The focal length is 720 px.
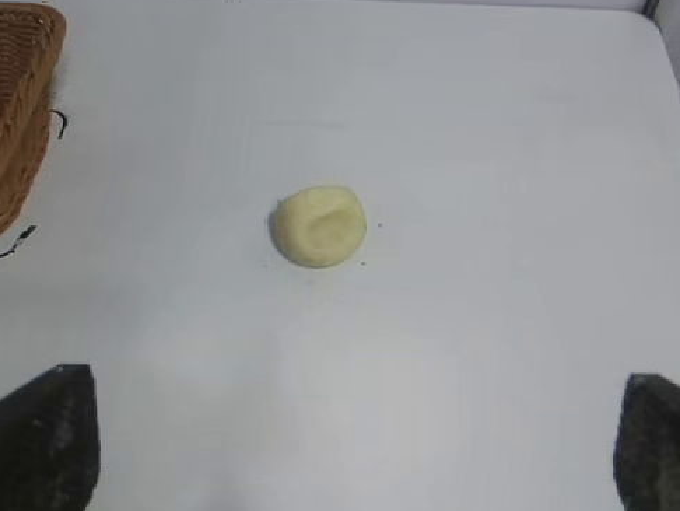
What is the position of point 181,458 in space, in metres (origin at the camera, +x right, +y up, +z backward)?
(-0.084, -0.107, -0.388)

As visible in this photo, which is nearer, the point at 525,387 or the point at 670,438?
the point at 670,438

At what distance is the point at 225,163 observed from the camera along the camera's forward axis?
524 mm

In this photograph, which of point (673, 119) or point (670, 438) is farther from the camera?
point (673, 119)

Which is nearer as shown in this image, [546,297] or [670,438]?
[670,438]

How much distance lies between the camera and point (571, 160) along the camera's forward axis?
51.3cm

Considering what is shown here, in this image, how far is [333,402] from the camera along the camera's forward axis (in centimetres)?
40.4

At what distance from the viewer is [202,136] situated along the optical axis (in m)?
0.542

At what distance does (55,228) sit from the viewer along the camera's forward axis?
491mm

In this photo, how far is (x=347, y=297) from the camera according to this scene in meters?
0.447

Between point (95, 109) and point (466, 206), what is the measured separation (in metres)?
0.298

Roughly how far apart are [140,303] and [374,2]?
36.1 cm

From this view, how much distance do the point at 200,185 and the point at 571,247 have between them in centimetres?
25.8

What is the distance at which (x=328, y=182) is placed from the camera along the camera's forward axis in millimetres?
509

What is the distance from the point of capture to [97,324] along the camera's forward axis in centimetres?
44.2

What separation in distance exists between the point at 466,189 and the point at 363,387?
16.9 centimetres

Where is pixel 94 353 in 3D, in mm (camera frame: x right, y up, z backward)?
(-144, -57, -430)

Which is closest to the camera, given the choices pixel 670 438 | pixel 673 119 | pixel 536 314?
pixel 670 438

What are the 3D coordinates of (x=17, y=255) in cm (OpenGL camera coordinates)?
(-21.0, 0.0, -47.7)

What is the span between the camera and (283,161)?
0.523 metres

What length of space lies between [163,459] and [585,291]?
0.266 meters

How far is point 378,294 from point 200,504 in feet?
0.517

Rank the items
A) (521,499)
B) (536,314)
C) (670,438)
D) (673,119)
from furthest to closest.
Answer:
1. (673,119)
2. (536,314)
3. (521,499)
4. (670,438)
